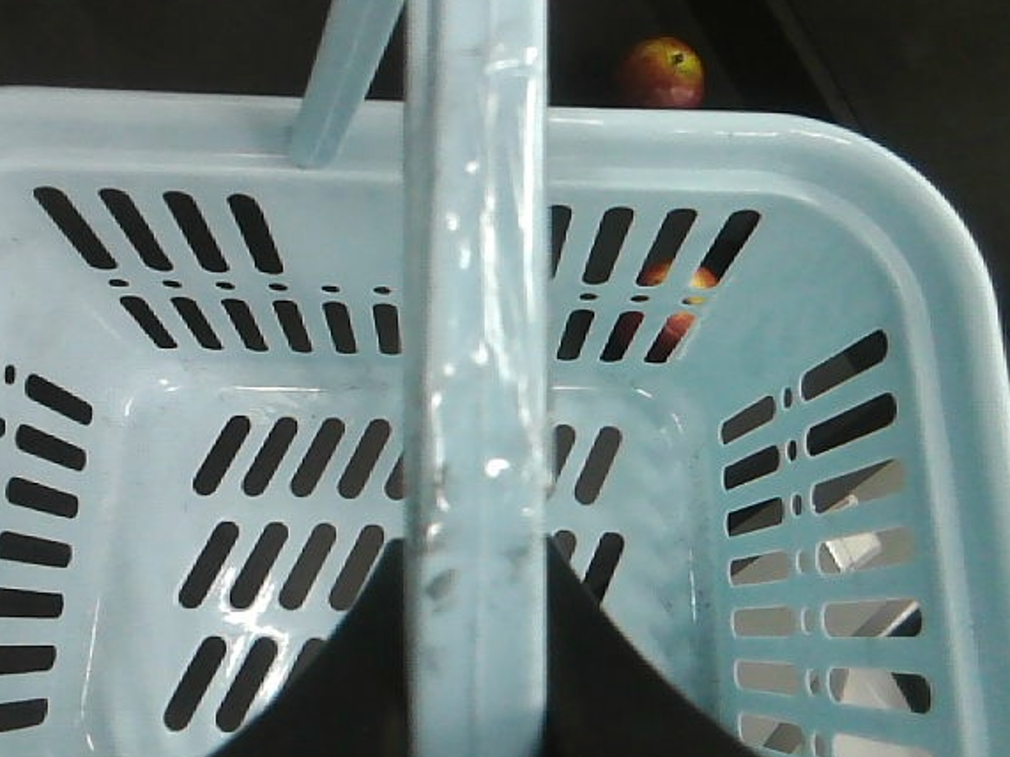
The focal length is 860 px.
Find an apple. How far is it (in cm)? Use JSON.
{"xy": [660, 73], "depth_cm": 68.5}
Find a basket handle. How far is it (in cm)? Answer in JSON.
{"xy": [354, 38], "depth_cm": 17.0}
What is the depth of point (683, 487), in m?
0.329
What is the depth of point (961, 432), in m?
0.196
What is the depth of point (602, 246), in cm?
25.3
